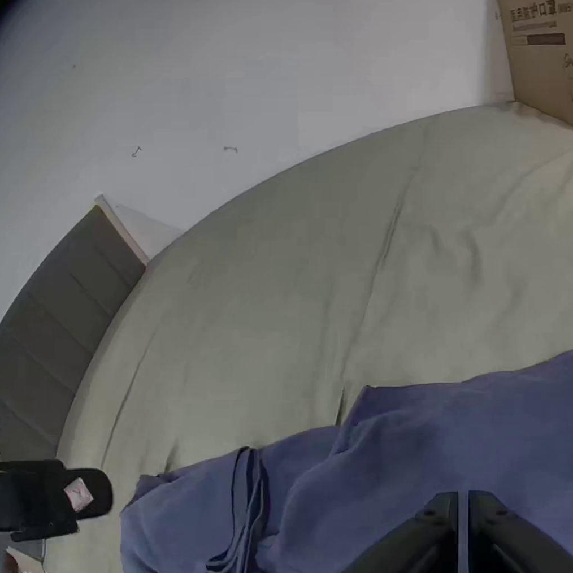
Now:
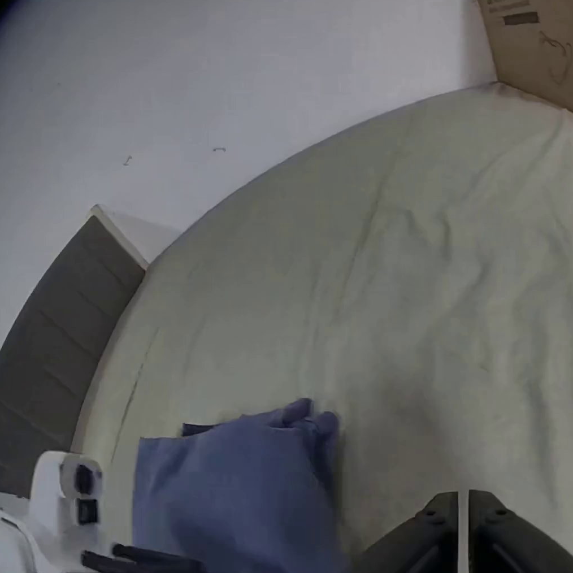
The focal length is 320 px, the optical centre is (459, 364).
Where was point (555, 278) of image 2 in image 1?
out of view
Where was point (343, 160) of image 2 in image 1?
[360, 170]
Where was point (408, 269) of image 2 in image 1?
[434, 288]
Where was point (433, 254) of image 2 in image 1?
[461, 274]
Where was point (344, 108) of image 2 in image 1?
[361, 117]
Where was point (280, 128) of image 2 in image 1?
[295, 133]
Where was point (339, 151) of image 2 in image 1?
[355, 161]
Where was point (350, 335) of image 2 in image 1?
[372, 354]
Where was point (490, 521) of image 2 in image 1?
on the gripper
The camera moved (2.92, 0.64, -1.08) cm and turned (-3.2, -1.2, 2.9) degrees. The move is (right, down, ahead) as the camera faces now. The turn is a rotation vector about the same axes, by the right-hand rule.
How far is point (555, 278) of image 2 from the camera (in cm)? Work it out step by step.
Match in image 1: out of view, so can't triangulate
Depth by eye ≈ 25.5 cm
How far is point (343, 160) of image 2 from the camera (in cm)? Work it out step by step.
Match in image 1: (360, 170)
Lens distortion: too large to triangulate
Depth by eye ≈ 57.0 cm
